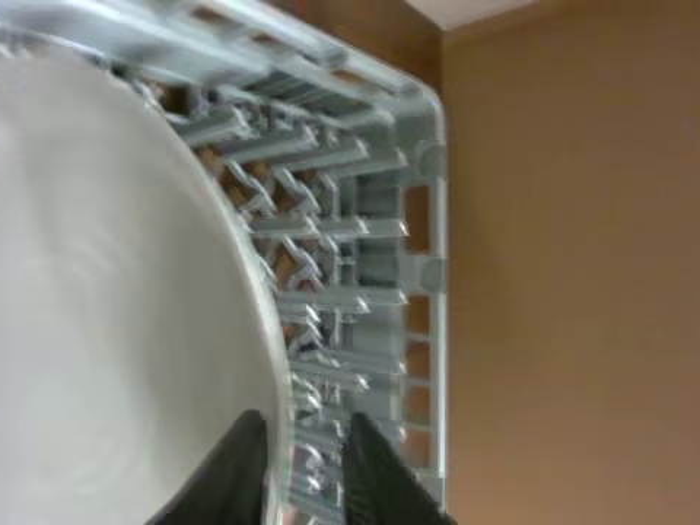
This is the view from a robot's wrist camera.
Query: Which is closest to the gripper fingers — the pale plate at <45, 293> or the rack at <350, 263>?
Result: the pale plate
